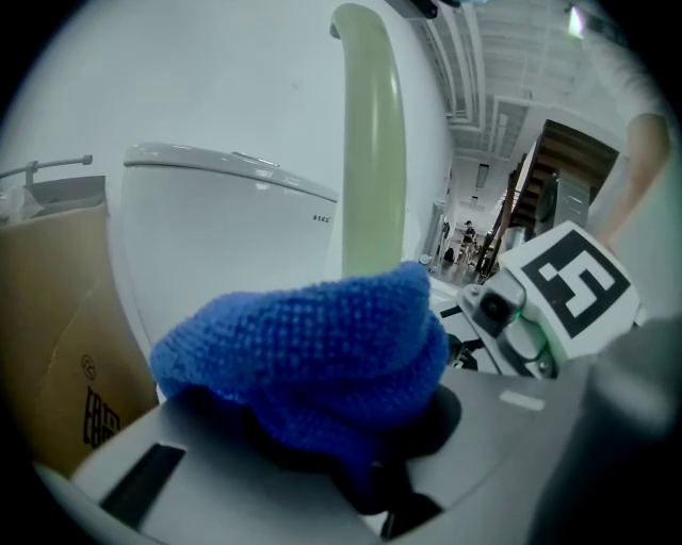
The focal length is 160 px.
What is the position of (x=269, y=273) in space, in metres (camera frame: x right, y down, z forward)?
(-0.129, 0.002, 0.271)

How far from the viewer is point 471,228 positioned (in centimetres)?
467.7

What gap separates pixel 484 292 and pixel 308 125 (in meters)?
0.62

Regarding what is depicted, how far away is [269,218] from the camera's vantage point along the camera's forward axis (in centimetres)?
23.6

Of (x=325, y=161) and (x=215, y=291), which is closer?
(x=215, y=291)

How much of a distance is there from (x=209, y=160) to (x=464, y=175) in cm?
512.5

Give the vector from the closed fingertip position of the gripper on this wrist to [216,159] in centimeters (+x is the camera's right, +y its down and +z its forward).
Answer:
(-16.4, -19.5, 3.6)

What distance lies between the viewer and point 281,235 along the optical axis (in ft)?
0.87

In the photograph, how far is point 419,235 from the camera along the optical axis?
106.7 centimetres

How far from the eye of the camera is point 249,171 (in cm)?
18.5

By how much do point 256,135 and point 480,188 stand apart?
5.51 meters

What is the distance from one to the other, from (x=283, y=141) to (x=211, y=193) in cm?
35.9

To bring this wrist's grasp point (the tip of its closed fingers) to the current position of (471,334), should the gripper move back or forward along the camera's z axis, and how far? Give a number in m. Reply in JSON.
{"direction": "back", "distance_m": 0.020}

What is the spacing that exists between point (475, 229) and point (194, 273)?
6.73 m

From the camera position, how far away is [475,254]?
4.72 metres

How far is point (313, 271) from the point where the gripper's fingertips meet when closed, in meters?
0.26

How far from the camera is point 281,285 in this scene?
301 millimetres

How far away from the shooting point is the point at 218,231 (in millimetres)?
185

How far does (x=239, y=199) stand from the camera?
0.19 m

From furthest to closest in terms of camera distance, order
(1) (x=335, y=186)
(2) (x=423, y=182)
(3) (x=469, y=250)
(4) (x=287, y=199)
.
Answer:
(3) (x=469, y=250)
(2) (x=423, y=182)
(1) (x=335, y=186)
(4) (x=287, y=199)

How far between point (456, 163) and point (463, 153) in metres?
0.42

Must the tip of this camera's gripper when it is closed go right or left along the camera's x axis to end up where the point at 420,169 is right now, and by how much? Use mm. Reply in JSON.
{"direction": "right", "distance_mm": 720}

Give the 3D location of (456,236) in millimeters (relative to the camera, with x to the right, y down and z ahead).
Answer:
(4304, -1317, 5228)

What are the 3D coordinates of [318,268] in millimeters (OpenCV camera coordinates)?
(-54, -7, 361)

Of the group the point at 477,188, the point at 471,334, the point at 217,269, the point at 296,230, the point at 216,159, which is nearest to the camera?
the point at 471,334

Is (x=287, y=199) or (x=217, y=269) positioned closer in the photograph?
(x=217, y=269)

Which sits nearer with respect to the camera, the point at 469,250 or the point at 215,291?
the point at 215,291
